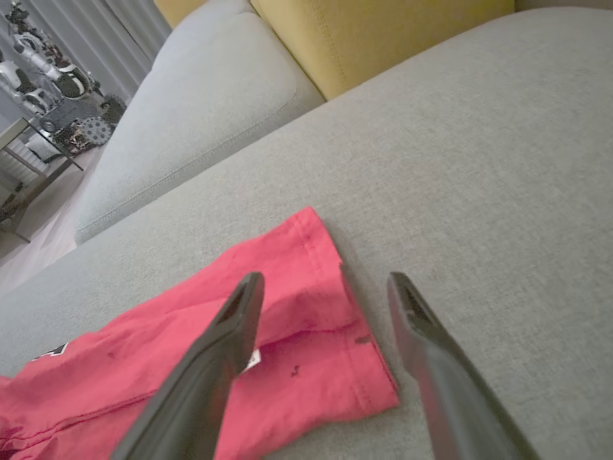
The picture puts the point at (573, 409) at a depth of 11.2 cm.
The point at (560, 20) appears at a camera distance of 30.8 cm.
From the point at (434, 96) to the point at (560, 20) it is 17.0 cm.
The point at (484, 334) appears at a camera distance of 14.2 cm.
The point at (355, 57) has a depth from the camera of 47.6 cm.
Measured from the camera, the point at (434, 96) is 28.3 cm away.
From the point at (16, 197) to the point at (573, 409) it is 325.4 cm.
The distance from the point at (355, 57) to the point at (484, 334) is 44.9 cm.
